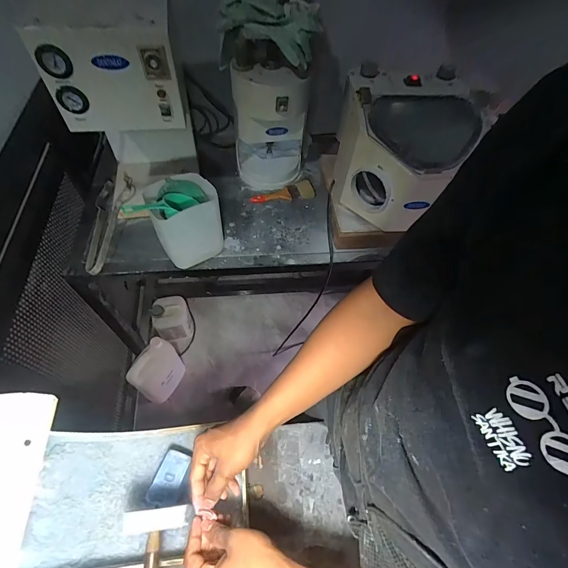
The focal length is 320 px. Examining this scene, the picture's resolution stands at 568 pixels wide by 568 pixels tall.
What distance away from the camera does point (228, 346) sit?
1439 mm

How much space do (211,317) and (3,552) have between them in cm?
125.0

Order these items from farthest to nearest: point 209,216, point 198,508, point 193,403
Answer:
point 193,403
point 209,216
point 198,508

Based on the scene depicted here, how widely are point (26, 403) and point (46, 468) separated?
0.934ft

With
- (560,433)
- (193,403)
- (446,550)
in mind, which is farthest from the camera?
(193,403)

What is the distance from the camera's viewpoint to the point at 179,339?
4.564 feet

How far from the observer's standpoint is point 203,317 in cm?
148.5

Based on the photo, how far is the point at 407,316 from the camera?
0.383 m

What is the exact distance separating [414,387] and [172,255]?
62.5 centimetres

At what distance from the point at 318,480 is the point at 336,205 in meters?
0.638

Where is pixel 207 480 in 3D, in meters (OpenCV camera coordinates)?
(-0.112, 0.285, 0.461)

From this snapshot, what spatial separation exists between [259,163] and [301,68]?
0.292 meters

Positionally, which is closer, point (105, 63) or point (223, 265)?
point (105, 63)

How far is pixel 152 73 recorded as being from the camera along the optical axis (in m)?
0.593

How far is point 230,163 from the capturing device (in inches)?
39.38

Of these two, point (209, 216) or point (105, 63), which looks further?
point (209, 216)

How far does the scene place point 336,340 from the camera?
1.400ft

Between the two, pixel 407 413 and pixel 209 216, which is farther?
pixel 209 216

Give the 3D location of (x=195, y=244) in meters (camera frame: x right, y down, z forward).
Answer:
(-0.215, -0.096, 0.769)

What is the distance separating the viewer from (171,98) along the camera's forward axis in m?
0.643

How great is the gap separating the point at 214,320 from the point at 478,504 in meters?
1.331

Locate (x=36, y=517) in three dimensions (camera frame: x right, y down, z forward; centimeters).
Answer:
(-37.0, 34.9, 47.4)

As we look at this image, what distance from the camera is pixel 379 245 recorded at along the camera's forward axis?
85.5 centimetres
